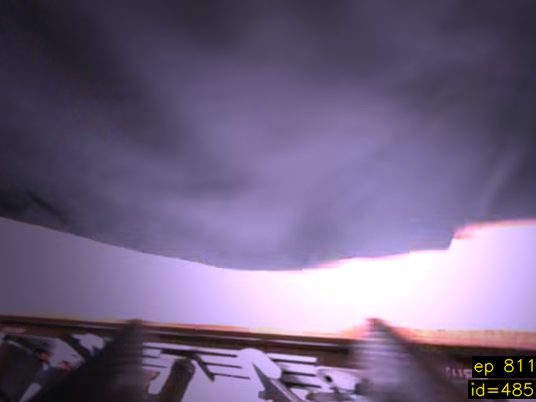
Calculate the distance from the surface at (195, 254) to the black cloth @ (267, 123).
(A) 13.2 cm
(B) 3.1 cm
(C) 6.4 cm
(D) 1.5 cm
A

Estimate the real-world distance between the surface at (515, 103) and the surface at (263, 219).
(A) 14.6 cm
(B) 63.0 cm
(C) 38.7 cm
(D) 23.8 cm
A

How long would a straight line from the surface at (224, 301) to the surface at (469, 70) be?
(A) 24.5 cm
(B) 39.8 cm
A

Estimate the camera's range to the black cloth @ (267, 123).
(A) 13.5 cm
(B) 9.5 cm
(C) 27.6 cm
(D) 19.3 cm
D

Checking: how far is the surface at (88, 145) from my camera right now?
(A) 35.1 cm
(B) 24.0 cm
B

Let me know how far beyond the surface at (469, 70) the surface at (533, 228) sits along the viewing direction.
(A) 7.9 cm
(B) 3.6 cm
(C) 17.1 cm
B

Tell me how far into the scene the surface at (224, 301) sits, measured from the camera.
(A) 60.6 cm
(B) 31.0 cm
B

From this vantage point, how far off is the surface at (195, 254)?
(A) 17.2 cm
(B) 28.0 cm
B

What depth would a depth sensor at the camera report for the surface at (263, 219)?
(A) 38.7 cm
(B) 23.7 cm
B

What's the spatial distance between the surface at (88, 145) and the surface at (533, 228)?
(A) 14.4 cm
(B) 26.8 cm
B

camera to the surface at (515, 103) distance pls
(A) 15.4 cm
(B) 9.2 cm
A

